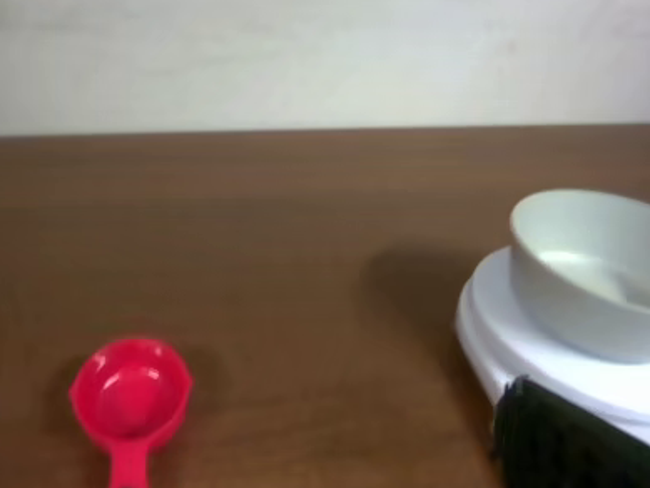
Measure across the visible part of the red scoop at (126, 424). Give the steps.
Actual span ≈ 5.2 cm
Opposite edges: (71, 404), (167, 439)
Span in pixels = √((167 - 71)² + (439 - 404)²) = 102 px
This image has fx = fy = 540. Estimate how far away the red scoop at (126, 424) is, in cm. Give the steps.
Distance from the camera = focal length × actual span / span in pixels = 540 × 5.2 / 102 = 27.5 cm
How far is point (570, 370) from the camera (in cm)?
28.4
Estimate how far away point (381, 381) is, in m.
0.32
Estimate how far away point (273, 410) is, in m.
0.30
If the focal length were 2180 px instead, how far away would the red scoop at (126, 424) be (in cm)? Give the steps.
Distance from the camera = focal length × actual span / span in pixels = 2180 × 5.2 / 102 = 111.1 cm
